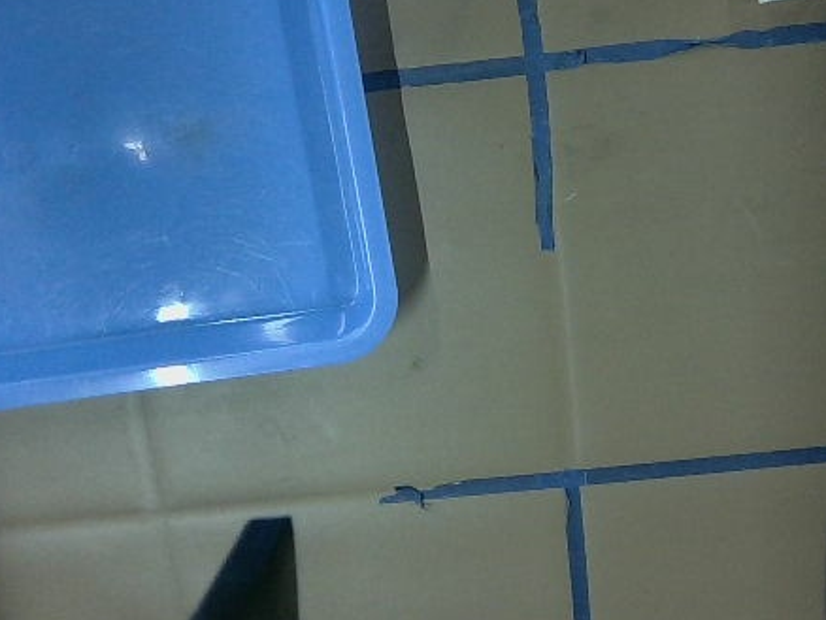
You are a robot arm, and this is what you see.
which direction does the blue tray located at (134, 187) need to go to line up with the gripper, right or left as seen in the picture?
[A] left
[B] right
B
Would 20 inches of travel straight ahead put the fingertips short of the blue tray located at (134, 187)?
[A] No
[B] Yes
A
